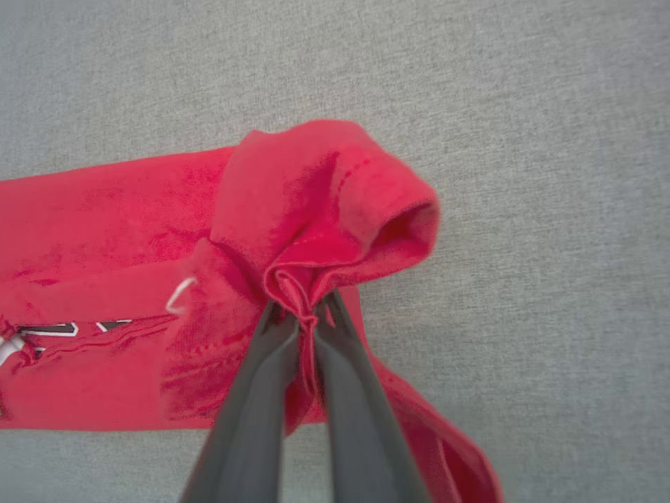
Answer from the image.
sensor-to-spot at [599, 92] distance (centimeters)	14.5
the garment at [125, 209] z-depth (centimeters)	17.3
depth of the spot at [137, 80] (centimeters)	18.8
